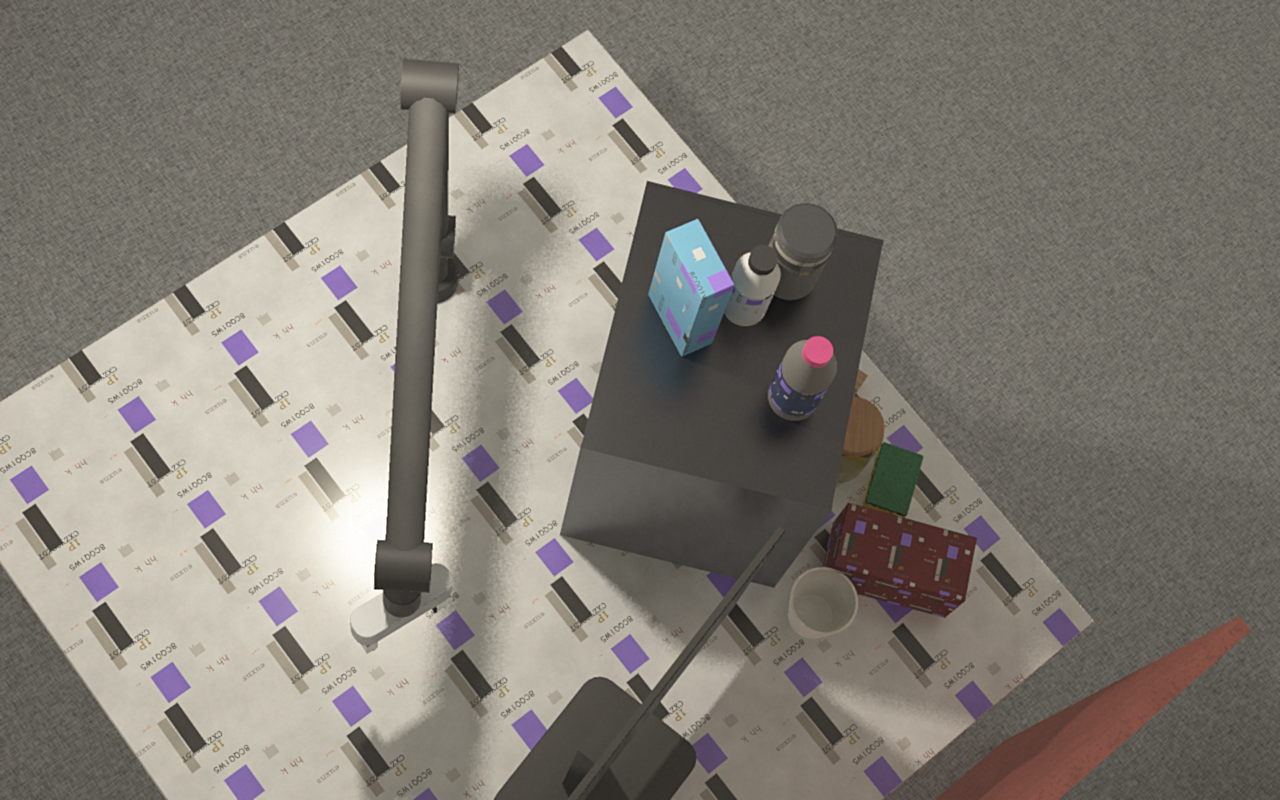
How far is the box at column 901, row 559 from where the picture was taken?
2.21 m.
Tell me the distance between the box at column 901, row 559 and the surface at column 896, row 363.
0.90 m.
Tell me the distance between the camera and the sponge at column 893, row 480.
2.31 m.
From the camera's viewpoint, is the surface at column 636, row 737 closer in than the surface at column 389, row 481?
No.
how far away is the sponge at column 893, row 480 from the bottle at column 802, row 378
0.49 m.
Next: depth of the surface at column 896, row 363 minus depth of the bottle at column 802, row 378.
1.19 m.
